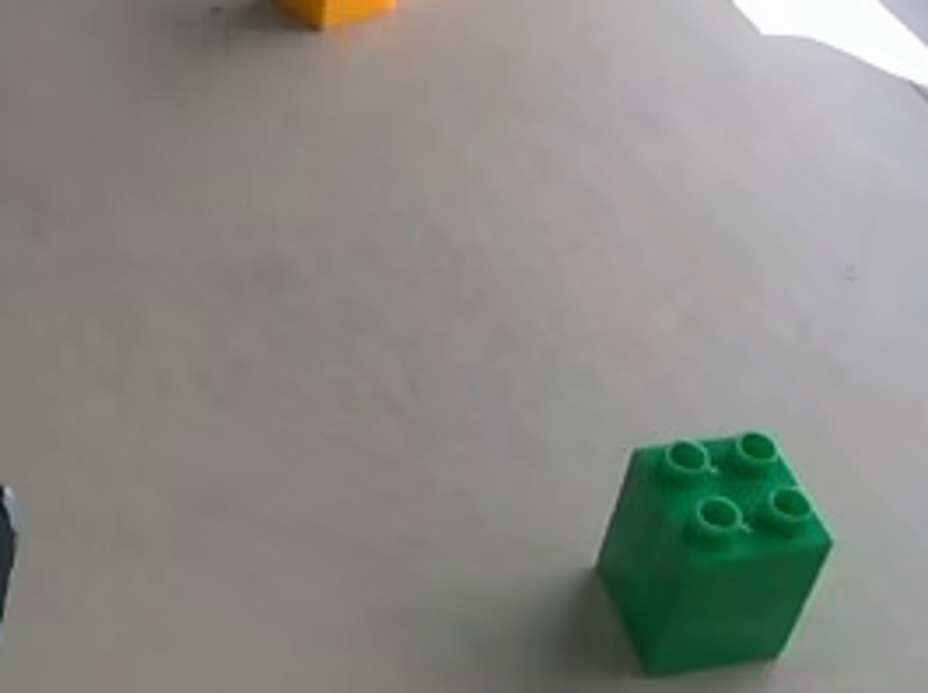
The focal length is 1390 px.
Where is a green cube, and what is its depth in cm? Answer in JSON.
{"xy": [709, 551], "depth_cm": 24.8}
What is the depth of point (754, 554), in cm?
24.7
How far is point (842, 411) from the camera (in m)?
0.328
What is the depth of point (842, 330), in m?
0.350
